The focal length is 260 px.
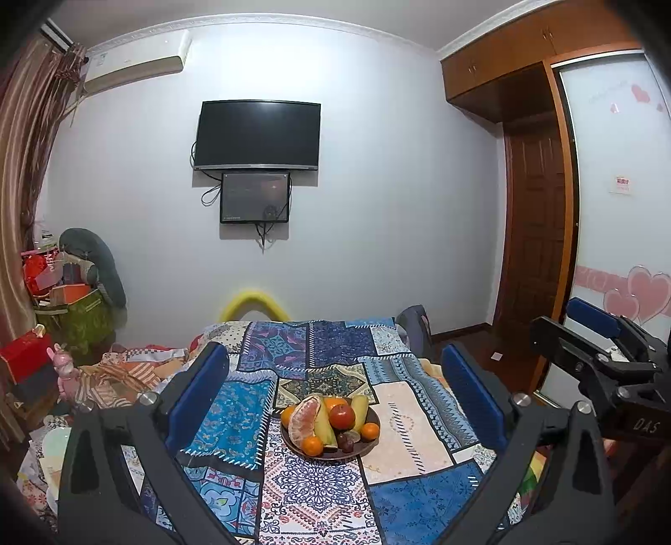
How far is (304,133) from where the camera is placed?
1346 millimetres

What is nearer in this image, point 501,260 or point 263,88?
point 263,88

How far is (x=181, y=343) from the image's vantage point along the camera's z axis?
1.406m

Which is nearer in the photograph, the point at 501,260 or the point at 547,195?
the point at 547,195

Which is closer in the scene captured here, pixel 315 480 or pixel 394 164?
pixel 315 480

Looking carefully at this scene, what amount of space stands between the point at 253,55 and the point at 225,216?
43.87 inches

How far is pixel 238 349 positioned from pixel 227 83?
1.537 meters

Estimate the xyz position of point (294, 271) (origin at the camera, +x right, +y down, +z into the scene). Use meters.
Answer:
(-0.253, 0.010, 1.557)

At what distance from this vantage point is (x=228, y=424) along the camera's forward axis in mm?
401

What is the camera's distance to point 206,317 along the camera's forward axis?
4.721 feet

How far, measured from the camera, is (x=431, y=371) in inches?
27.67

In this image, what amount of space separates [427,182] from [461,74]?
97.8cm

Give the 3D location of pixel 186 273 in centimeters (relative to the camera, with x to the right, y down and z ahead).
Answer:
(-89.4, 1.7, 135.5)

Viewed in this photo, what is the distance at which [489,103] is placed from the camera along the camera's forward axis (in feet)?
4.844

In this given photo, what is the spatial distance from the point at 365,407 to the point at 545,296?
191.5 cm

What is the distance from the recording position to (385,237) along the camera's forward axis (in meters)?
1.692

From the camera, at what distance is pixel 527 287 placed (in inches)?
67.70

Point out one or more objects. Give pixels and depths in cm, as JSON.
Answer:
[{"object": "red apple", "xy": [342, 415], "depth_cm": 40.3}, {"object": "patchwork cloth", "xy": [403, 419], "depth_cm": 46.8}, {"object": "wooden door", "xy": [532, 234], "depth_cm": 165.6}, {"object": "TV", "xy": [258, 136], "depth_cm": 127.1}]
